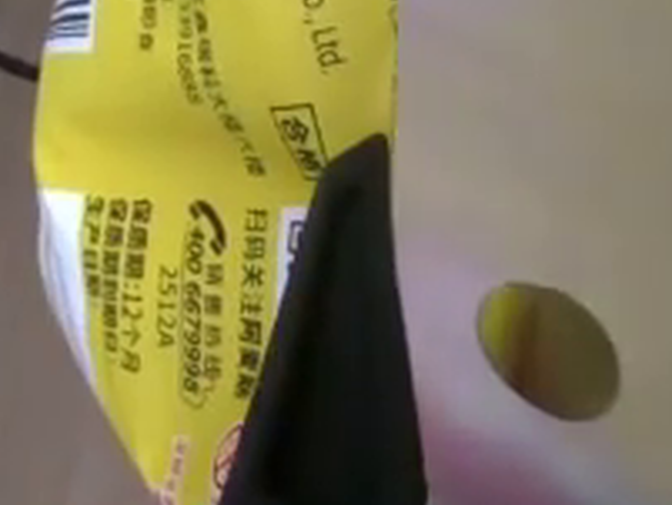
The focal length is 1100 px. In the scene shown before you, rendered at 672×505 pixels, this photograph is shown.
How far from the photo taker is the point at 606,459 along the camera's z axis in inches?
2.65

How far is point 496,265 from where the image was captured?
65 millimetres

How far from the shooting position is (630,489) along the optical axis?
0.221 ft

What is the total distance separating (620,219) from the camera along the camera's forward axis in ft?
0.20

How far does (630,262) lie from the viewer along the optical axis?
0.06m

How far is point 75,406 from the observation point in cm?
36.5

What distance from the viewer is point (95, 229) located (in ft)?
0.46
